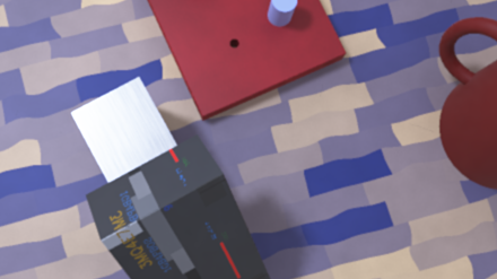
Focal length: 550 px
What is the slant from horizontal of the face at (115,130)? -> roughly 0°
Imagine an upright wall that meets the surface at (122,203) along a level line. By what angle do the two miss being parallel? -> roughly 49°
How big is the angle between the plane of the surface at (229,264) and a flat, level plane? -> roughly 49°
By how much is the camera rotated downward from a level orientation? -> roughly 79°
